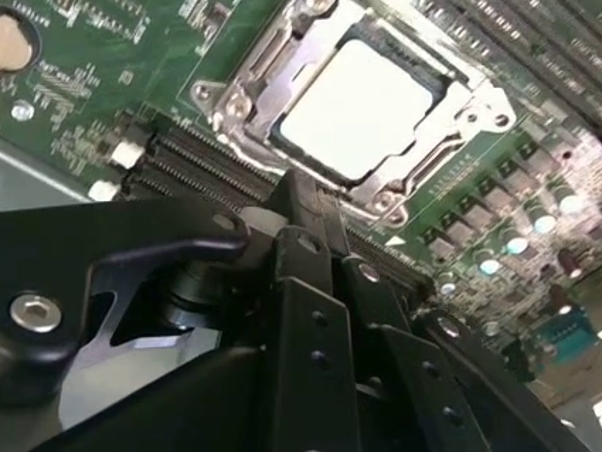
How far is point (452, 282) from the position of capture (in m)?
0.252

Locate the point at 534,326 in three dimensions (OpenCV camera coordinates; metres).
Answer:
(0.113, 0.049, 0.278)

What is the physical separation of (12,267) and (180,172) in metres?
0.150

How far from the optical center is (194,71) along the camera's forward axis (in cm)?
19.9

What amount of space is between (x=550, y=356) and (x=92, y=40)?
0.249m

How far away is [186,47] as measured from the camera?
0.193 meters

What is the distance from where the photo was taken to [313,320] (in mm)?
92

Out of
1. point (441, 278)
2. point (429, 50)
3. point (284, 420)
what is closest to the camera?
point (284, 420)

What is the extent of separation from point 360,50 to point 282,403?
0.466ft

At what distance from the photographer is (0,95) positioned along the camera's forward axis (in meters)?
0.203

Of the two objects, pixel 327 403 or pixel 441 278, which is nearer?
pixel 327 403

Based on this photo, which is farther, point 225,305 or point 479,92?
point 479,92

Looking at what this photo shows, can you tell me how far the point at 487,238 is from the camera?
245 mm

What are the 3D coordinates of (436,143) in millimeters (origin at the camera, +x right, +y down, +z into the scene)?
(50, -30, 211)

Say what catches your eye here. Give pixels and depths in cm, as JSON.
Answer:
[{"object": "cpu", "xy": [360, 109], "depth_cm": 19.9}]

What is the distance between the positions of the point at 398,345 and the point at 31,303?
59 millimetres

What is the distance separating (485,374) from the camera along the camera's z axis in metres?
0.107

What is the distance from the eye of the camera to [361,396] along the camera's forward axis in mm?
91
